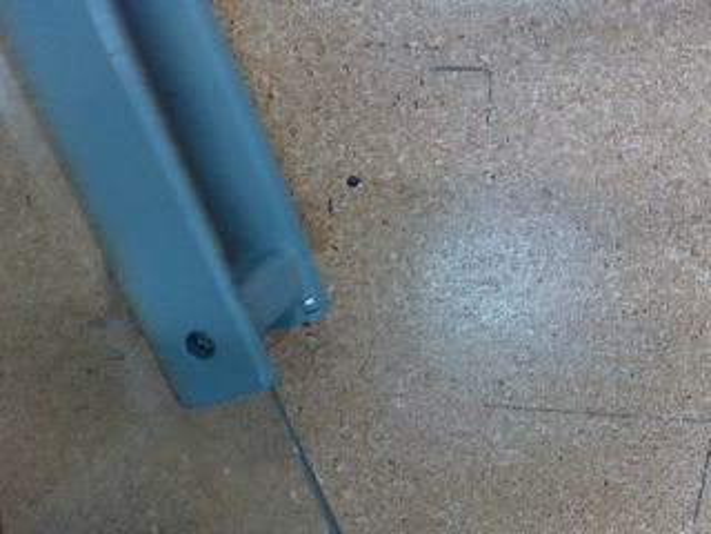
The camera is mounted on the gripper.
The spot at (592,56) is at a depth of 19.2 centimetres.
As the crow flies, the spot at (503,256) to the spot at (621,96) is 5.6 centimetres.
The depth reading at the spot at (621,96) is 19.4 centimetres.
